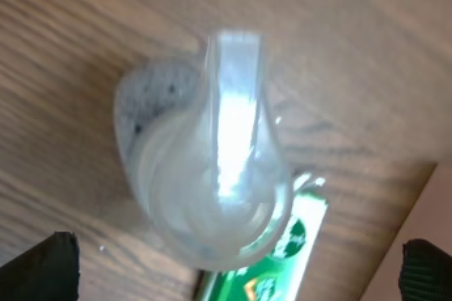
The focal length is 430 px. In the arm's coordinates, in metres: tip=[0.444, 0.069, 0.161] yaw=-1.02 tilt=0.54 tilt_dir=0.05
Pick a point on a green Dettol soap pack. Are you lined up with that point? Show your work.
Green Dettol soap pack: at (246, 297)
Where the gripper would land: (164, 161)
Gap right in the image ≈ 0.045 m
Gap up in the image ≈ -0.076 m
Image right, in the arm's axes = (cos(yaw), sin(yaw)) = (cos(-1.02), sin(-1.02)) = (0.523, -0.852)
Image up, in the arm's axes = (-sin(yaw), cos(yaw)) = (0.852, 0.523)
Move = gap right · image right + gap up · image up = 0.045 · (0.523, -0.852) + (-0.076) · (0.852, 0.523) = (-0.041, -0.078) m
Target = tip + move = (0.444, 0.069) + (-0.041, -0.078) = (0.403, -0.009) m
Length of the move = √((-0.041)² + (-0.078)²) = 0.088 m
Lined up (within 0.02 m)? 0.088 ≥ 0.02, so no
